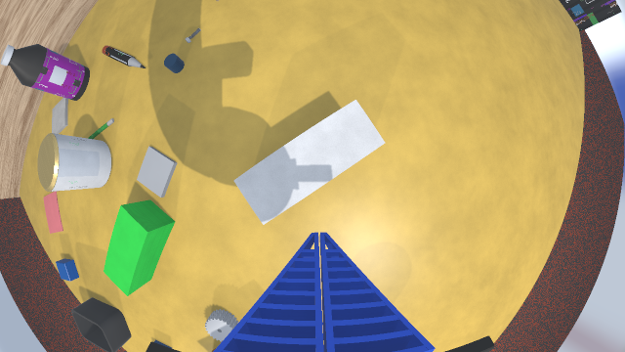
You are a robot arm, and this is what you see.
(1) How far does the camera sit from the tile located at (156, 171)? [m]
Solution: About 0.244 m from the camera.
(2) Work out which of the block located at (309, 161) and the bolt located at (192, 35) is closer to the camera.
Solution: It looks like the block is nearer.
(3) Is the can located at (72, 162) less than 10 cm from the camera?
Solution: No.
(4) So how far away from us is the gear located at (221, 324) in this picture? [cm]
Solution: 23.5 cm or so.
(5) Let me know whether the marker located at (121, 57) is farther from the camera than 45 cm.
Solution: No.
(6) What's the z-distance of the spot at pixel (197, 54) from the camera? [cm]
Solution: Approximately 25.1 cm.
